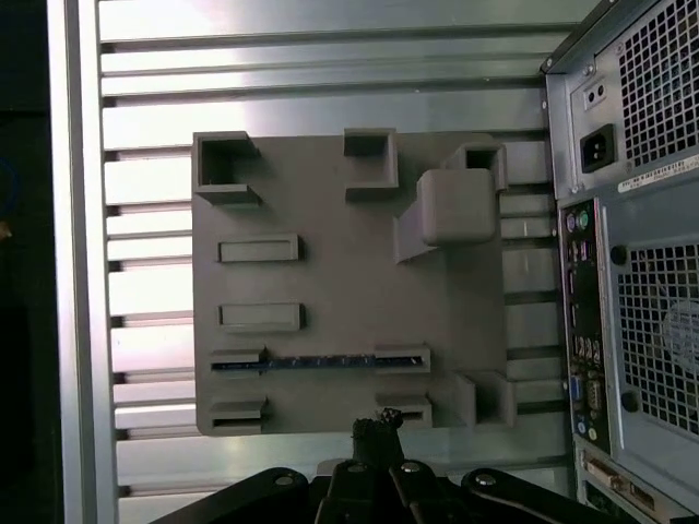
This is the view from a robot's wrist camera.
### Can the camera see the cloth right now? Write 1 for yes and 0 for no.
0

